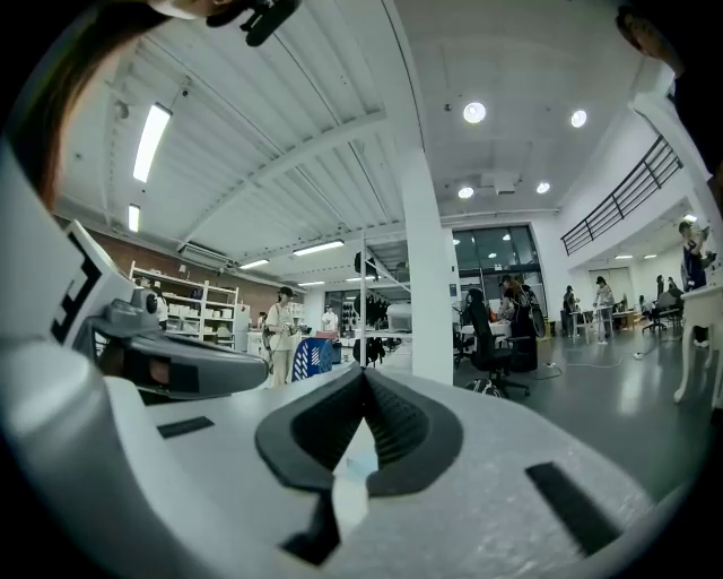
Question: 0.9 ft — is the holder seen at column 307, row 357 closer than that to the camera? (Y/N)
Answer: N.

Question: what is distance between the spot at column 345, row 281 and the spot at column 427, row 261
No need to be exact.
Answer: 15 ft.

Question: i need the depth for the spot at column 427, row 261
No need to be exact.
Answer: 4 ft.

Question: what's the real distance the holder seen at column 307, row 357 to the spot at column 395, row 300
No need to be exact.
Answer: 6 ft.

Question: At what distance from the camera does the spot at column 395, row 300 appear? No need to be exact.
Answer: 8 ft.

